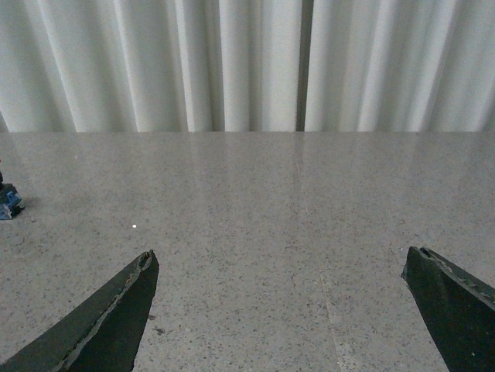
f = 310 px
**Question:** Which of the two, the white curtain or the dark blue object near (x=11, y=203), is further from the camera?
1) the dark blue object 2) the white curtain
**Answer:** 2

